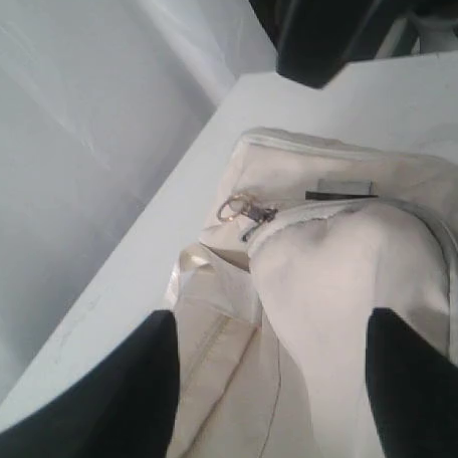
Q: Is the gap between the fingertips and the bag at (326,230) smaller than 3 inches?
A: Nope.
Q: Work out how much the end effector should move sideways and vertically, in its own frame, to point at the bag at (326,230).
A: 1.4 inches right; 1.5 inches down.
